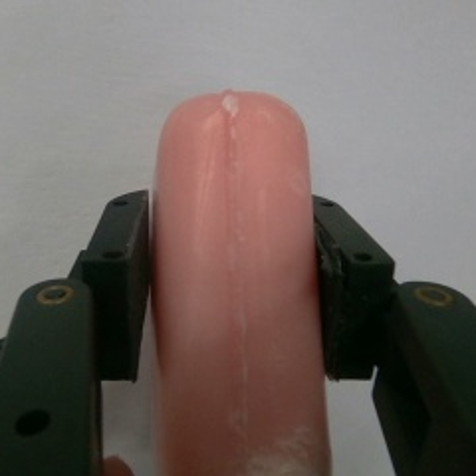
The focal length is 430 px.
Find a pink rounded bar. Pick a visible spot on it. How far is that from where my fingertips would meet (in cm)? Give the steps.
Where the fingertips would meet: at (211, 219), depth ≈ 10.8 cm
Pink rounded bar: at (237, 322), depth ≈ 7.7 cm
Ahead = object depth − fingertip depth = 7.7 − 10.8 = -3.1 cm
Right of the fingertips ≈ 0.3 cm
Down from the fingertips ≈ 2.0 cm
Distance = √(ahead² + right² + down²) = √((-3.1)² + 0.3² + 2.0²) = 3.7 cm
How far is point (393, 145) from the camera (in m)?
0.14
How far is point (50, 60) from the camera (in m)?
0.14
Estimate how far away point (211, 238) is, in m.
0.08
